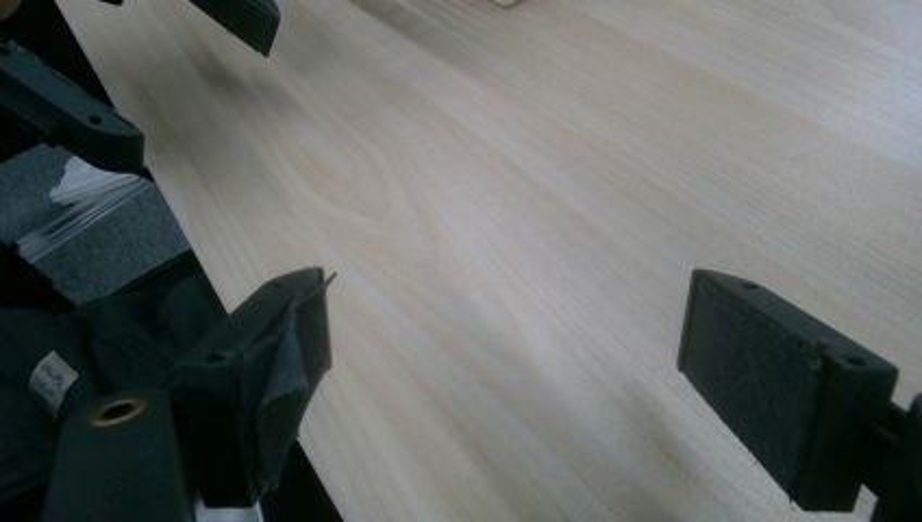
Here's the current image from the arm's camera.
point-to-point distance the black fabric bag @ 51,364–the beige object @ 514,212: 255 millimetres.
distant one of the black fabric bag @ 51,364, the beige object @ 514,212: The black fabric bag.
